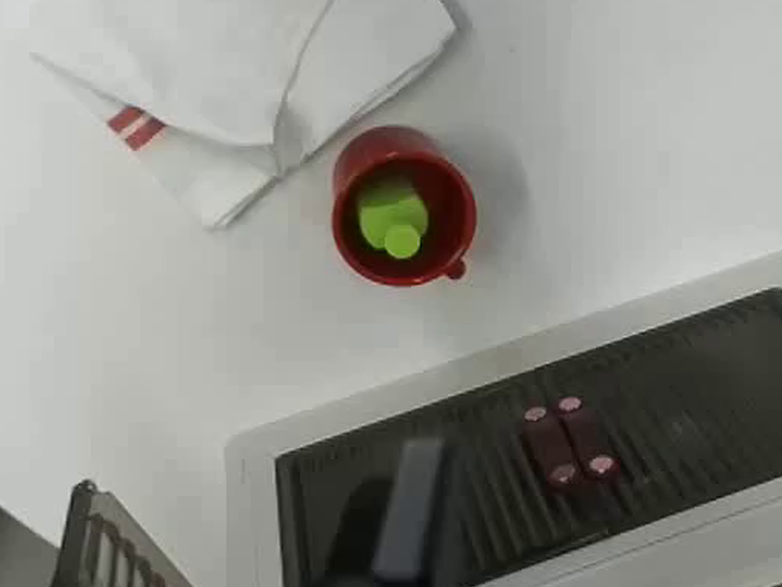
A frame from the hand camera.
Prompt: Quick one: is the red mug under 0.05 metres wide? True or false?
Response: False.

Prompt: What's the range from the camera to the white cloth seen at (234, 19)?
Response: 0.697 metres.

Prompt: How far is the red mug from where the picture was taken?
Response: 0.720 metres.

